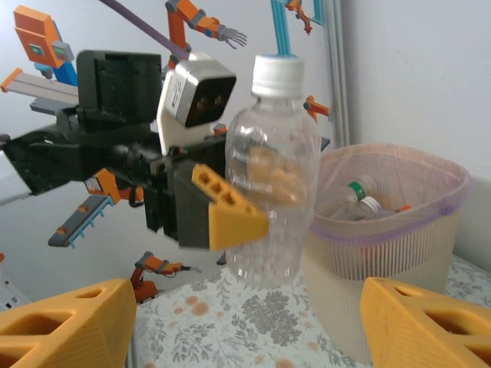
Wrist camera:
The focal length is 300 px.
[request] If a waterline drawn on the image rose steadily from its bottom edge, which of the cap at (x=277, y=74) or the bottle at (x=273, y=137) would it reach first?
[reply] the bottle
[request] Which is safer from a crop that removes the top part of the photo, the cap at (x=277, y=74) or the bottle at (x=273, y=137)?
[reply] the bottle
